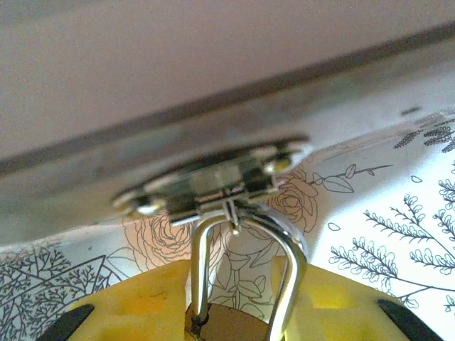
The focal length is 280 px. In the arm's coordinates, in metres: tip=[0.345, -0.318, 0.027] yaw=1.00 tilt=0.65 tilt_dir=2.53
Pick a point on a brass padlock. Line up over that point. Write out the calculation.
Brass padlock: at (228, 323)
Where the gripper would land: (234, 268)
Error right in the image ~ -0.002 m
Error up in the image ~ -0.017 m
Image right, in the arm's axes = (cos(yaw), sin(yaw)) = (cos(1.00), sin(1.00)) = (0.540, 0.841)
Image up, in the arm's axes = (-sin(yaw), cos(yaw)) = (-0.841, 0.540)
Move = error right * image right + error up * image up = -0.002 * (0.540, 0.841) + (-0.017) * (-0.841, 0.540) = (0.013, -0.011) m
New position = tip + move = (0.345, -0.318) + (0.013, -0.011) = (0.358, -0.329) m
Distance to move = sqrt(0.013**2 + (-0.011)**2) = 0.017 m
Lined up before moving (within 0.02 m)? 0.017 < 0.02, so yes
